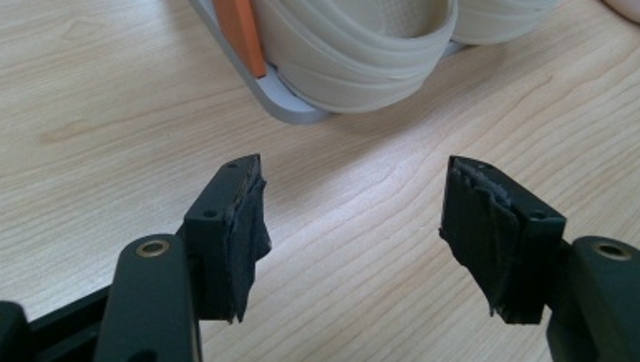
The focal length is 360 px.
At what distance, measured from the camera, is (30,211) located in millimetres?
153

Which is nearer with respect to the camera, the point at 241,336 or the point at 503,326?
the point at 241,336

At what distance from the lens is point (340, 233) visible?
0.18 meters

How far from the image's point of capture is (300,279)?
0.17 m

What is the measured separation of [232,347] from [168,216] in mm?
64

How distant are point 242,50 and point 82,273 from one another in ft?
0.42

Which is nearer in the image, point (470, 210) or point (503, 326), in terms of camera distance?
point (470, 210)

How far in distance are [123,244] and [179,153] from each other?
0.162 ft

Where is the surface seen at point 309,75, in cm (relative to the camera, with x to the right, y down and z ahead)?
(-0.5, -5.1, 17.2)

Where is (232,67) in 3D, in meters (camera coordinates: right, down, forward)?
(-0.050, -0.065, 0.205)

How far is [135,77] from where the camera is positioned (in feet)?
0.62

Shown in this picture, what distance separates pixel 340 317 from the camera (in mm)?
163

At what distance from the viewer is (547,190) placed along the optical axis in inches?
8.60

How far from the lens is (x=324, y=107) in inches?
7.29

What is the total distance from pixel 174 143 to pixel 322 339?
117mm

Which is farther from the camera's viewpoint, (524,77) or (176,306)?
(524,77)

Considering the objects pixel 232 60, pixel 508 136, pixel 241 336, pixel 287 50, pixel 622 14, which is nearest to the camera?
pixel 241 336

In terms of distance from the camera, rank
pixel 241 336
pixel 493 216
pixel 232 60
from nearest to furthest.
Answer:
1. pixel 493 216
2. pixel 241 336
3. pixel 232 60

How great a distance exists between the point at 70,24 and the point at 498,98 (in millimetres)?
262

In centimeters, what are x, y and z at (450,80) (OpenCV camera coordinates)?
(8.6, -6.7, 23.8)

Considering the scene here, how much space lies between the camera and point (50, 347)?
0.198 ft

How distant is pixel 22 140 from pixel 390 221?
0.590 feet

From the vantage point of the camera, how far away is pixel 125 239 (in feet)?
0.51
